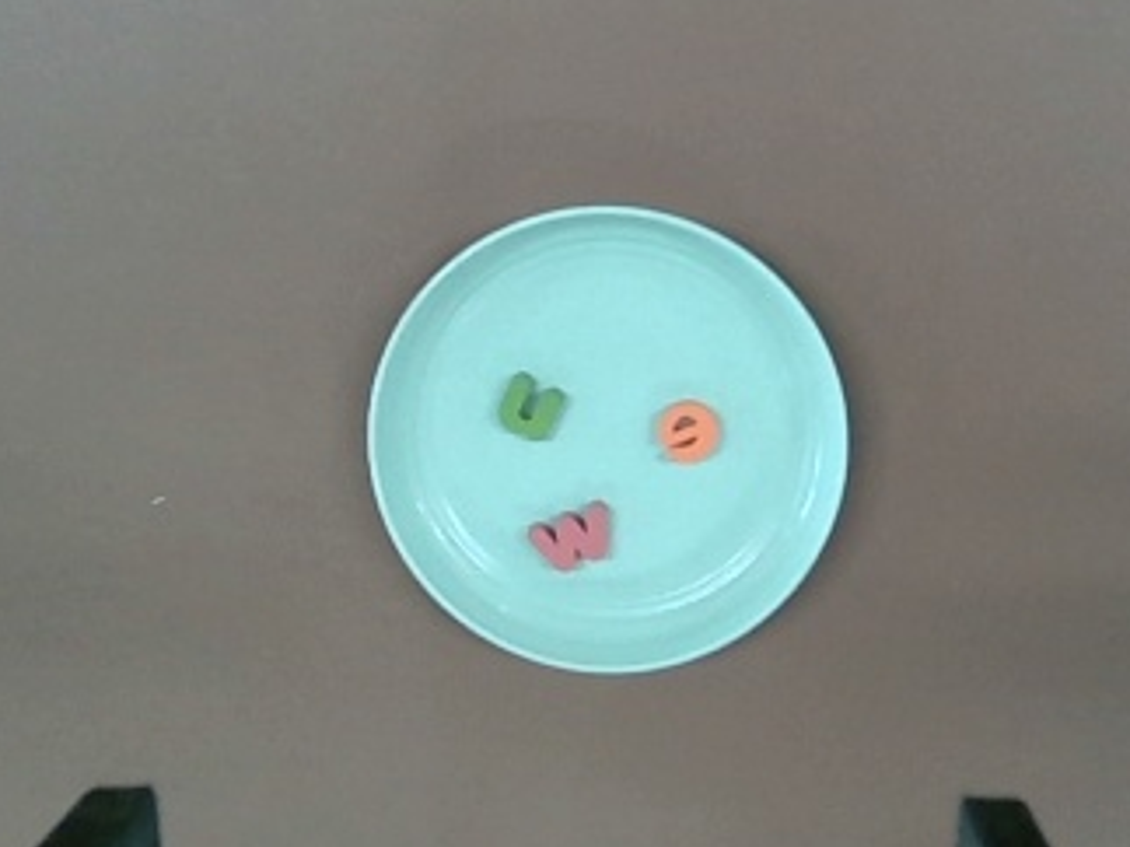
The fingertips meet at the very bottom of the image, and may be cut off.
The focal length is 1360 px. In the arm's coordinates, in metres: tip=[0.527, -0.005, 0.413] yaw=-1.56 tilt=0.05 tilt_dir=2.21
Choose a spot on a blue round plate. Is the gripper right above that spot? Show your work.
Blue round plate: at (624, 309)
Going straight down, the gripper lands at: (666, 333)
Gap right in the picture ≈ -0.017 m
Gap up in the picture ≈ 0.009 m
Picture right, in the arm's axes = (cos(yaw), sin(yaw)) = (cos(-1.56), sin(-1.56)) = (0.011, -1.000)
Picture up, in the arm's axes = (-sin(yaw), cos(yaw)) = (1.000, 0.011)
Move = gap right · picture right + gap up · picture up = -0.017 · (0.011, -1.000) + 0.009 · (1.000, 0.011) = (0.009, 0.017) m
Goal = tip + move = (0.527, -0.005) + (0.009, 0.017) = (0.536, 0.012) m
Distance to move = √(0.009² + 0.017²) = 0.019 m
Lined up (within 0.02 m)? 0.019 < 0.02, so yes
